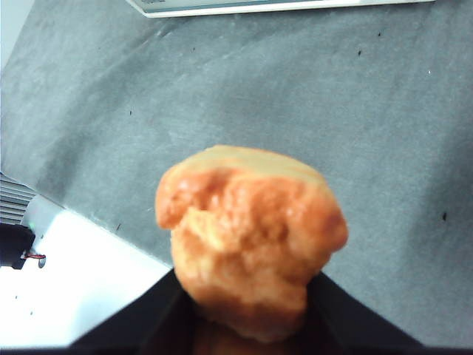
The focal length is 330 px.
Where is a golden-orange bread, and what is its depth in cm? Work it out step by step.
Location: (255, 220)
Endpoints: (158, 189), (316, 273)
Size in the image = √((316 − 158)² + (273 − 189)²) = 179 px
True size ≈ 4.5 cm
Distance from the camera = focal length × true size / size in the image = 330 × 4.5 / 179 = 8.3 cm
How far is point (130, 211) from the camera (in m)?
0.414
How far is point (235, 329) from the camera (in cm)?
8.1
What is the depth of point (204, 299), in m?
0.079
